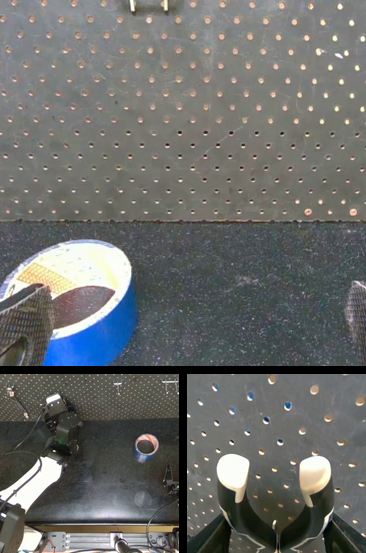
Prompt: how much to move the arm left or right and up or down so it lines up with the tape roll seen at (x=70, y=295)
(Unit: cm)
Response: left 11.5, down 14.4

Prompt: How far does the hand need to go straight ahead to be even with the tape roll seen at (x=70, y=295)? (Unit: cm)
Response: 13.2

